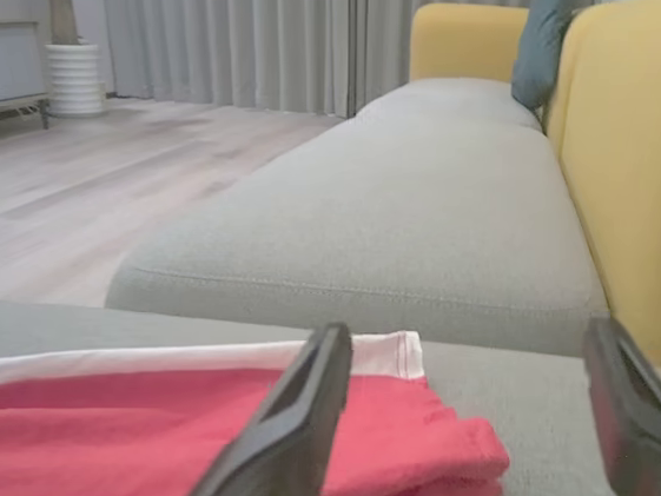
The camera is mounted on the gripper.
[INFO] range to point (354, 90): 371.0 cm
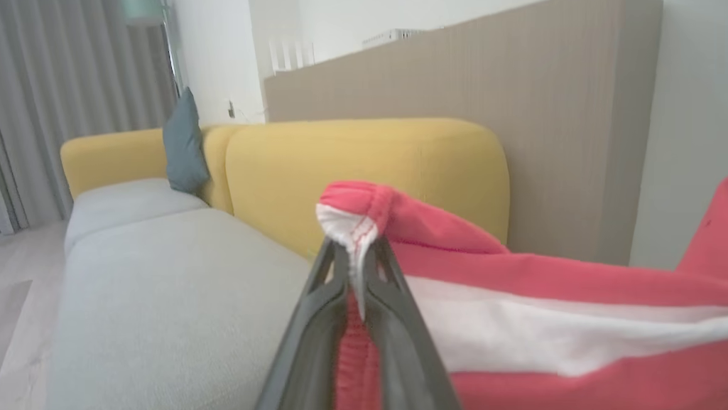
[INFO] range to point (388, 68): 103.4 cm
